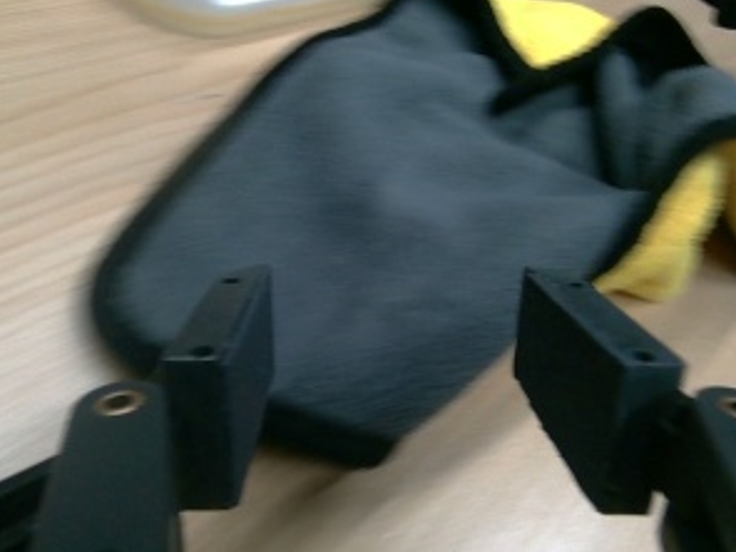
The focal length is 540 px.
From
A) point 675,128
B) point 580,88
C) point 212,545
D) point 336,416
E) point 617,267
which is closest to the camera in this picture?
point 212,545

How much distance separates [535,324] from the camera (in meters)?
0.095

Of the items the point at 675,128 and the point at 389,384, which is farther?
the point at 675,128

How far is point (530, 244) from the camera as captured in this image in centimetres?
18.2

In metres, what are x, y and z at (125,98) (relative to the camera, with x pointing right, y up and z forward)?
(-0.087, 0.064, 0.189)

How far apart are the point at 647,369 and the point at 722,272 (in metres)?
0.220

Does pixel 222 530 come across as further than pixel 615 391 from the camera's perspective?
Yes

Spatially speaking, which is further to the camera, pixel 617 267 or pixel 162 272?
pixel 617 267

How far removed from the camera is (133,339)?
0.444 feet

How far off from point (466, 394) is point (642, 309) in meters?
0.097

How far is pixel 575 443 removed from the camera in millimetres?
82

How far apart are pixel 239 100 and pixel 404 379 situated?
123mm

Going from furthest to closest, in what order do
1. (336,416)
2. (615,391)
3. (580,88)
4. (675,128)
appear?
(580,88) → (675,128) → (336,416) → (615,391)

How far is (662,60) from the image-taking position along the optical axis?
0.931ft

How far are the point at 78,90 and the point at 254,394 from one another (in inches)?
6.07

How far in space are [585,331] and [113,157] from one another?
15.5 cm

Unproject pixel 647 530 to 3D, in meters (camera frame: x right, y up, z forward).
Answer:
(0.081, -0.074, 0.158)

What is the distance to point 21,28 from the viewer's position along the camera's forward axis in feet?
0.628

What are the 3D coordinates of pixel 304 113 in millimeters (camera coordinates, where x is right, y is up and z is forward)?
(-23, 59, 196)

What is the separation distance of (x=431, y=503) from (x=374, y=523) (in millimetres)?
17

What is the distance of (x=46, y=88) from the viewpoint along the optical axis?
17.9 cm

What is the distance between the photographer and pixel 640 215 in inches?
7.66

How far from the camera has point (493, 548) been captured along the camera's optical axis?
141 mm
